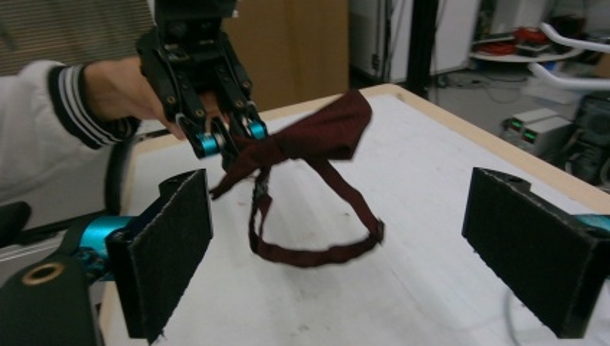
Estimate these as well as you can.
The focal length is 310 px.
* **point (168, 245)-point (189, 65) closer to camera:** point (168, 245)
* **distance from camera to point (496, 42):** 2546 mm
* **point (469, 22) ↔ point (168, 245) distance:** 2842 mm
* **lens-to-point (287, 85) distance:** 2029 mm
* **farthest of point (449, 167) and point (469, 22):** point (469, 22)
* **point (205, 216) to point (189, 65) straight line:** 185 mm
* **point (205, 216) observed depth:** 93 mm
